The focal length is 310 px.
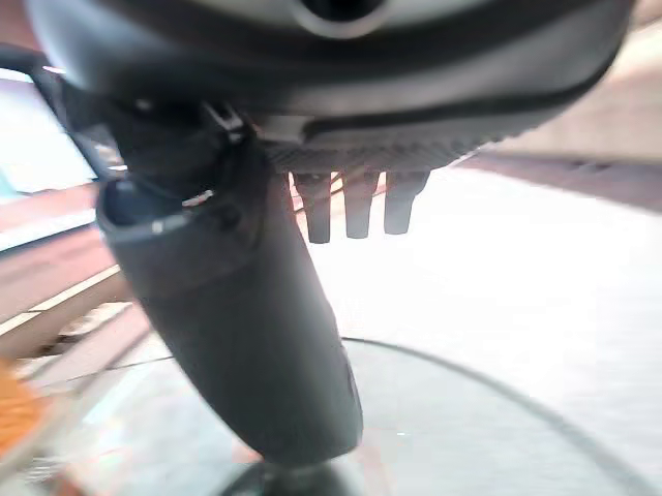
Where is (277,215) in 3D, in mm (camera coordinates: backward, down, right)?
(-60, -8, -10)

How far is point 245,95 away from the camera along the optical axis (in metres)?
0.05

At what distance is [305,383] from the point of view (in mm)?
74

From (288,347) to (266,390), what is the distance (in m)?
0.01

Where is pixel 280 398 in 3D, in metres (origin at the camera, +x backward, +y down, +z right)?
(-0.073, 0.033, -0.012)

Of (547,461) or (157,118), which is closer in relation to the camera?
(157,118)

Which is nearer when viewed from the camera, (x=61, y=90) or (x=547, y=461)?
(x=61, y=90)

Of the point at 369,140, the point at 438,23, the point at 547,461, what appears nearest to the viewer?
the point at 438,23

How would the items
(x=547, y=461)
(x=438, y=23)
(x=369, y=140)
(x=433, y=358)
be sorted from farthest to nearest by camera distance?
(x=433, y=358)
(x=547, y=461)
(x=369, y=140)
(x=438, y=23)

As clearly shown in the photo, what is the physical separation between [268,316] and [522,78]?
0.200 ft

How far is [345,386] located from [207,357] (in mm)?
40

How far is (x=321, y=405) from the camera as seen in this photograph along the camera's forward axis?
0.258ft

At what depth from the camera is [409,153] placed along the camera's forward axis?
0.07 metres

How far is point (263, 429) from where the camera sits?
77mm

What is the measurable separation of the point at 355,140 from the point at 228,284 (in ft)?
0.12

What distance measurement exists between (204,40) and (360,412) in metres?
0.10

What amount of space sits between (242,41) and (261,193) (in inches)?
0.90

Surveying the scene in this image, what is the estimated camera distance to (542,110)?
0.05 metres

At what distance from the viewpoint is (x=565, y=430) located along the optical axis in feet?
0.55

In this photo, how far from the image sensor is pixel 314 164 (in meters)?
0.08

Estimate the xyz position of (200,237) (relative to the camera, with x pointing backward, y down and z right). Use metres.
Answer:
(-0.052, -0.003, -0.022)

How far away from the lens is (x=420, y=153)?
0.07 m

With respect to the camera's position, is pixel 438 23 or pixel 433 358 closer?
pixel 438 23
